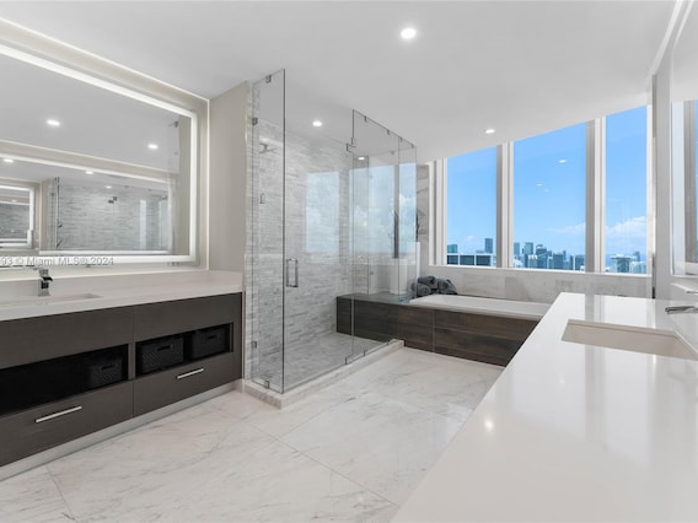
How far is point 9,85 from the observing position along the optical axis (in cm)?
213

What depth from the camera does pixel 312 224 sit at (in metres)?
3.72

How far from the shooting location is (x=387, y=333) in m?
4.04

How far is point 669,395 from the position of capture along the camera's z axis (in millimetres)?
776

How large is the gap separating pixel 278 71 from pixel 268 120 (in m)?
0.40

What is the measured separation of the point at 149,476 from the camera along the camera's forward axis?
1751 millimetres

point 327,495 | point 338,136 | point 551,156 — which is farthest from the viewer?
point 551,156

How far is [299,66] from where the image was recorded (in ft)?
8.37

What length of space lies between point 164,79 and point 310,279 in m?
2.29

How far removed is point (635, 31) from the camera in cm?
210

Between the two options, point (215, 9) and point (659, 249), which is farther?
point (659, 249)

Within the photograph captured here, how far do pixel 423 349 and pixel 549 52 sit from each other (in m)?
3.03

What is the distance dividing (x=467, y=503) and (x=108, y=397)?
2.39 m

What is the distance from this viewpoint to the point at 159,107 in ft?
9.30

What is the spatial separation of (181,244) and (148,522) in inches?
85.0

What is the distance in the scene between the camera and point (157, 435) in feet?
7.05

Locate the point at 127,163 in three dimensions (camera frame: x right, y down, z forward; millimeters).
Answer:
(-1830, -806, 2701)

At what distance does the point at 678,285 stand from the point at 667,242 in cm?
60

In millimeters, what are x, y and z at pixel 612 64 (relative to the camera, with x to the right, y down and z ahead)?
(1969, -1474, 2448)

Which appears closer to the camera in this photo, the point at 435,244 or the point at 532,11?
the point at 532,11

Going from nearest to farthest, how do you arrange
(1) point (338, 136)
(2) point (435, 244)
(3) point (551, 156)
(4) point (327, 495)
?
(4) point (327, 495) < (1) point (338, 136) < (3) point (551, 156) < (2) point (435, 244)

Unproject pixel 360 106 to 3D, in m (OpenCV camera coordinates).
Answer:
(0.11, -1.53, 3.22)

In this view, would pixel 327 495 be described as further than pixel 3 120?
No
